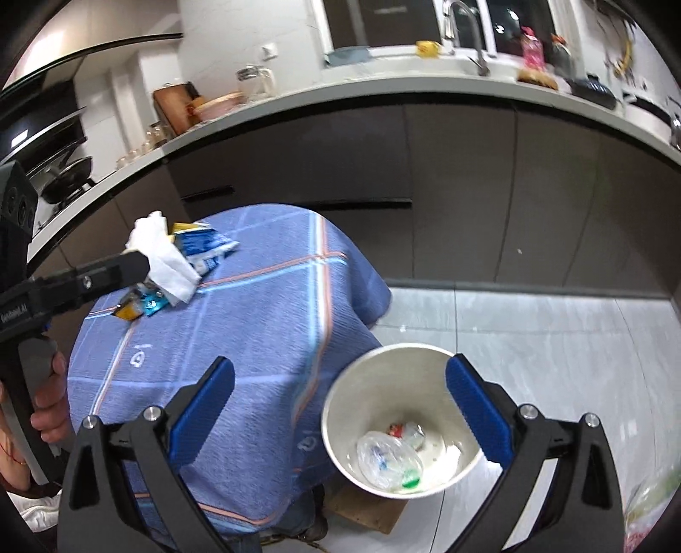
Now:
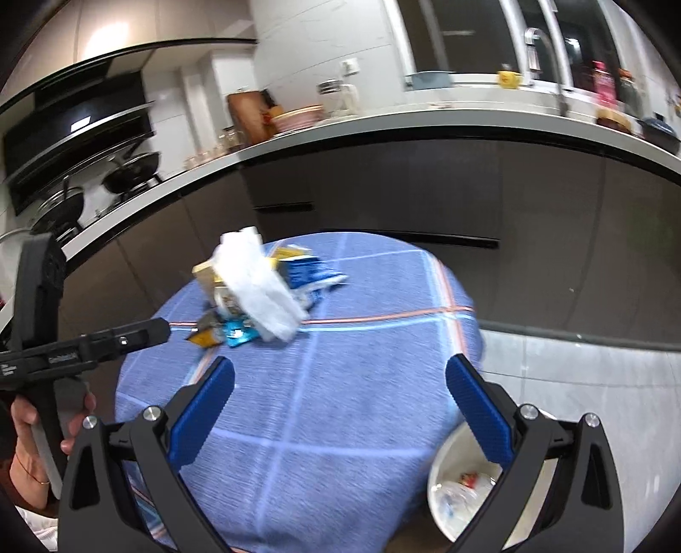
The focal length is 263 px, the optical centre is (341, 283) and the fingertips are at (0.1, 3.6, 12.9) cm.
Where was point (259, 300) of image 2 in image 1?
[162, 270]
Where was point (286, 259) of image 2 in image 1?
[180, 231]
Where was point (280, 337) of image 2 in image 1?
[181, 299]
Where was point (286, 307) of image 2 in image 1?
[182, 272]
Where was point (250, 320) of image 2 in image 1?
[160, 290]
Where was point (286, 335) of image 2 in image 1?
[185, 297]
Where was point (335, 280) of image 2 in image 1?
[229, 247]
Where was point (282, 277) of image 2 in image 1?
[178, 247]
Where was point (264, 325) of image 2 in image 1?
[169, 291]
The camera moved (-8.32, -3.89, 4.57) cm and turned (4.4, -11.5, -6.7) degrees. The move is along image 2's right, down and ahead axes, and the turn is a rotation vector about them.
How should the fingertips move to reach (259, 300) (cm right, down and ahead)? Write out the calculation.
Same point in image 1: (162, 270)
Lens distortion: too large to triangulate
Estimated depth ~ 29.9 cm
Right of the camera ~ -9.7 cm
Down from the camera ~ 2.0 cm
From the fingertips = (right, down, depth) - fingertips = (-9.7, 2.0, 29.9) - (0.1, 3.6, 12.9) = (-9.8, -1.6, 17.0) cm
Between the fingers? no
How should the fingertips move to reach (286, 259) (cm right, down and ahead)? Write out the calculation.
Same point in image 1: (180, 231)
Lens distortion: too large to triangulate
Estimated depth ~ 30.7 cm
Right of the camera = (x - centre x) * depth / focal length = (286 - 341) * 30.7 / 263 = -6.4 cm
Down from the camera = (y - centre y) * depth / focal length = (259 - 283) * 30.7 / 263 = -2.8 cm
From the fingertips = (right, down, depth) - fingertips = (-6.4, -2.8, 30.7) - (0.1, 3.6, 12.9) = (-6.5, -6.4, 17.8) cm
Between the fingers? no
